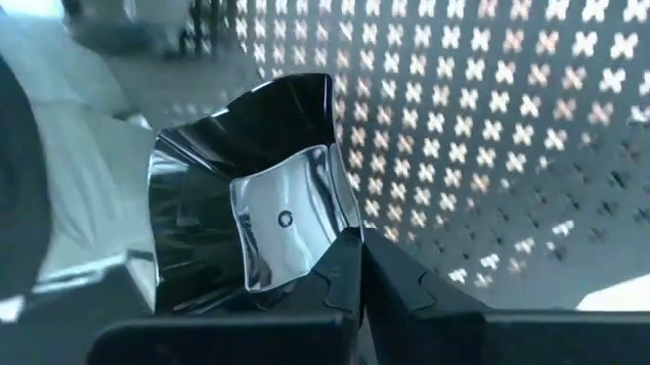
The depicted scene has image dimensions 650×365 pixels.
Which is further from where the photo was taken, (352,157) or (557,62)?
(352,157)

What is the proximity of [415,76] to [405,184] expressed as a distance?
0.047 m

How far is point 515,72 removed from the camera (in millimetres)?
121

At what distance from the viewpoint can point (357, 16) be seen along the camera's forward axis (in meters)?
0.140

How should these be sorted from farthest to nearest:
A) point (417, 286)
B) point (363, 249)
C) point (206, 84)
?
point (206, 84)
point (363, 249)
point (417, 286)

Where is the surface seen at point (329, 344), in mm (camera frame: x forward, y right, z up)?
(35, 0, -17)

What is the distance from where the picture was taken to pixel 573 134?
0.119 m

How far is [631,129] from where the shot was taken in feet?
0.367

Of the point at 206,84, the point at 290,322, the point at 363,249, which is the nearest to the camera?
the point at 290,322

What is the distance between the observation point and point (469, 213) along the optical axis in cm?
14.2

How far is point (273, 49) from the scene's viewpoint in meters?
0.162

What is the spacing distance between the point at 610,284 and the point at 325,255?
4.87 inches

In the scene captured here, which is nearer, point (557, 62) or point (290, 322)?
point (290, 322)

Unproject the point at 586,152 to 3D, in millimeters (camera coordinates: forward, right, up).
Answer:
(119, 96, 11)

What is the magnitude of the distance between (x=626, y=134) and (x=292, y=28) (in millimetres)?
140

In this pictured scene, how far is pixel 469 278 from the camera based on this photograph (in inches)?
5.89

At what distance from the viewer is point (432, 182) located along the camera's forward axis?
0.146 metres

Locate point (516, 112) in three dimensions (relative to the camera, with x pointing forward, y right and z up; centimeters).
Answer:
(12.5, 7.3, 2.7)

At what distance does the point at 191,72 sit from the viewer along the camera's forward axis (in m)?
0.189

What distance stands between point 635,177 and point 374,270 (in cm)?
10.6

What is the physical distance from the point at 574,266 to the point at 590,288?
1.2 centimetres

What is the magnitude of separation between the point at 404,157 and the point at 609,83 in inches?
2.98

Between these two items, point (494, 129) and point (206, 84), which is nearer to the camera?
point (494, 129)
